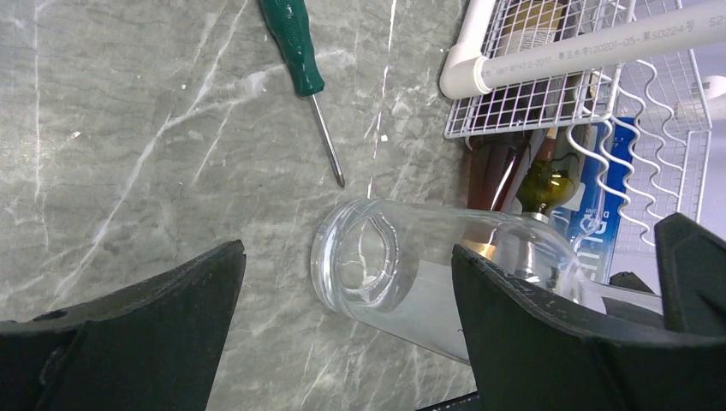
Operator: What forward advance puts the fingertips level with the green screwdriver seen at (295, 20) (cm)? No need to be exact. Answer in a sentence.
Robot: Counting only the direction the gripper points, the green screwdriver seen at (295, 20) is ahead of the jaw tips by 16 cm.
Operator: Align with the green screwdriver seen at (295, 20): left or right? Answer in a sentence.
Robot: Aligning the TCP with the green screwdriver seen at (295, 20) requires a shift to the left.
